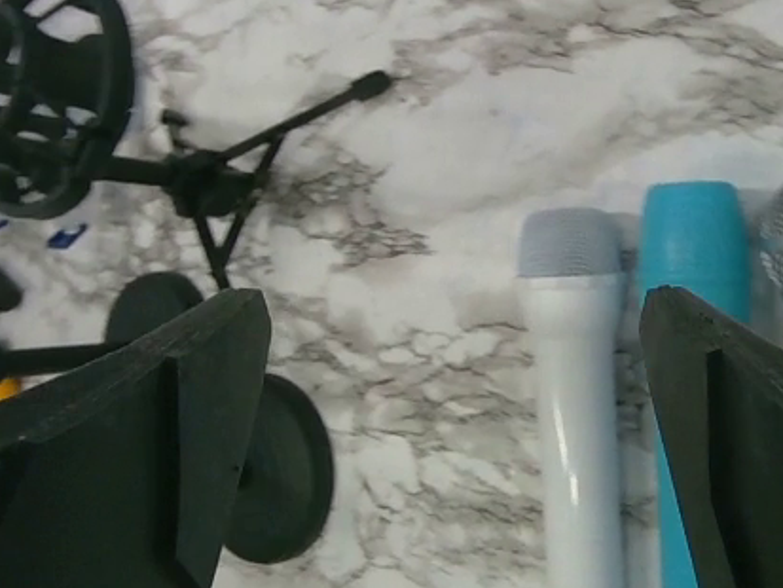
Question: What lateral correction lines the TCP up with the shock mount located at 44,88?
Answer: From here, 143 mm to the left.

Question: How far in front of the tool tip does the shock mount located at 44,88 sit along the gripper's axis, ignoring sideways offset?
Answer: The shock mount located at 44,88: 112 mm.

